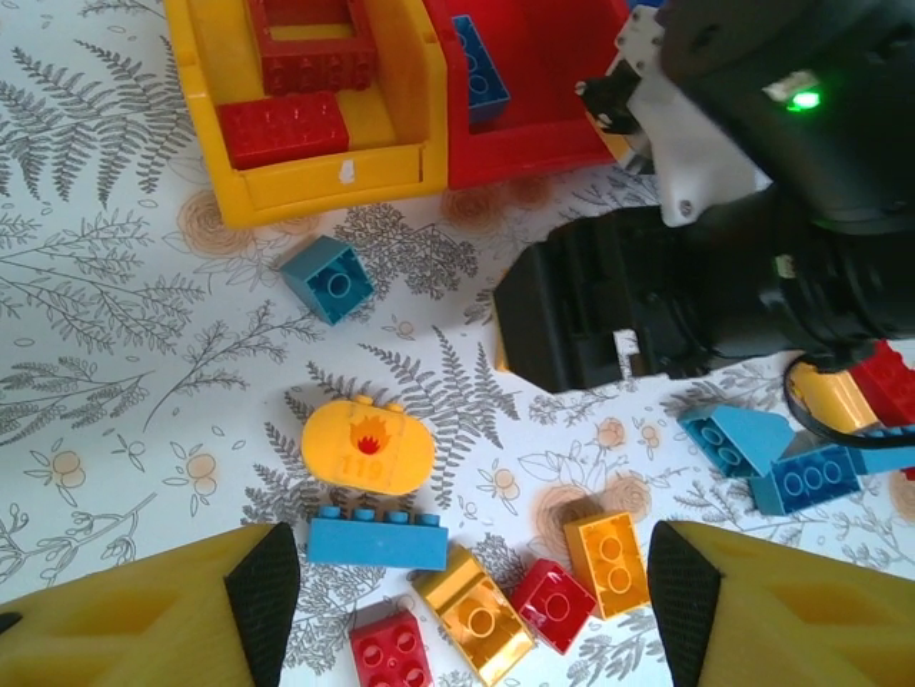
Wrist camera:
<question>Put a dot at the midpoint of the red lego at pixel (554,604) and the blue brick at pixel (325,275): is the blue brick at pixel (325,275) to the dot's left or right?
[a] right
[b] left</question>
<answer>b</answer>
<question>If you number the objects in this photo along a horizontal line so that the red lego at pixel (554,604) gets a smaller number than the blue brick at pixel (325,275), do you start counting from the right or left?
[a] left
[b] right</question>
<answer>b</answer>
